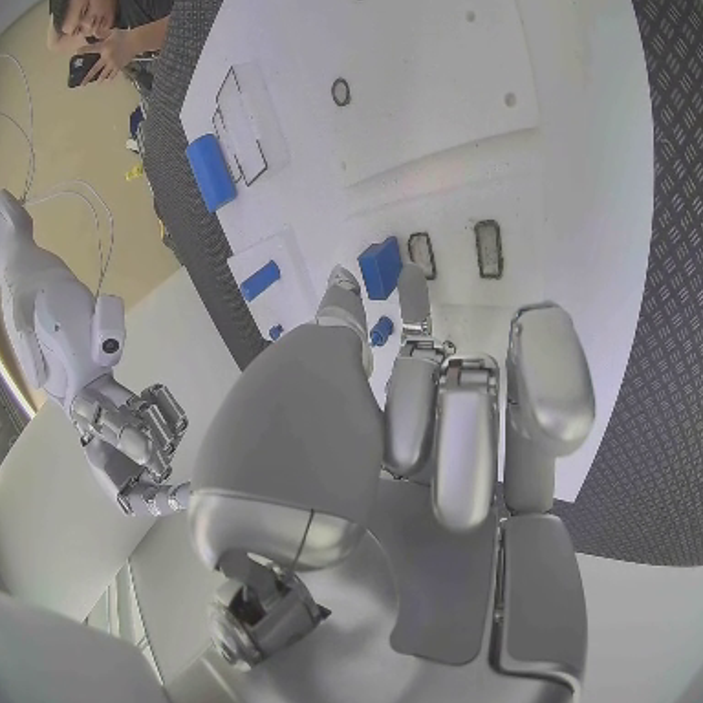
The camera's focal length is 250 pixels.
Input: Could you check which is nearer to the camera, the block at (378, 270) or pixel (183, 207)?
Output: The block at (378, 270)
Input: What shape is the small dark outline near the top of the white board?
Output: An oval ring
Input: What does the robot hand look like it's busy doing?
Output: Picking up a blue block
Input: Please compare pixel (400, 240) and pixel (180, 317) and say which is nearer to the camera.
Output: Pixel (400, 240)
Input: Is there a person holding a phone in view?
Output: Yes, someone near the top left is holding a phone.
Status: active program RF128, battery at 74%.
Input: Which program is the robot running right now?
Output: RF128
